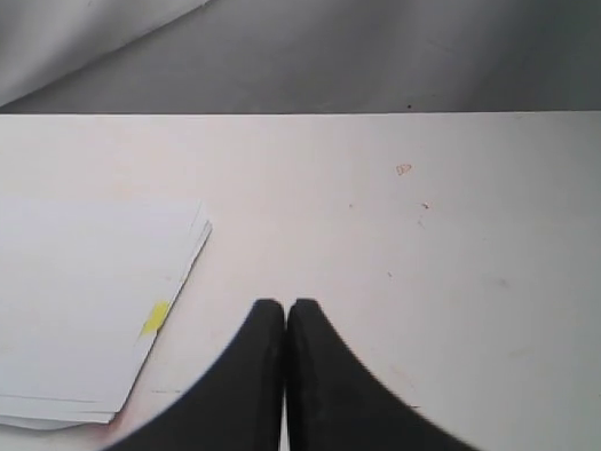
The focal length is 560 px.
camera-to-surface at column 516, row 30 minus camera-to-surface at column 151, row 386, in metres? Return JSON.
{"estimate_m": 0.515}
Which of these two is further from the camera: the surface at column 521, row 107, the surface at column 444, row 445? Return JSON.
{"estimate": "surface at column 521, row 107"}
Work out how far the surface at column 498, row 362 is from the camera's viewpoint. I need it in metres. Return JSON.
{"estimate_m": 0.346}
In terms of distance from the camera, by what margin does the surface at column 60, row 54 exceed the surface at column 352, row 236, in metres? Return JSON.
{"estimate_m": 0.443}
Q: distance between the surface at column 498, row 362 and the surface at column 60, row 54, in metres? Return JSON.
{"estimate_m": 0.831}
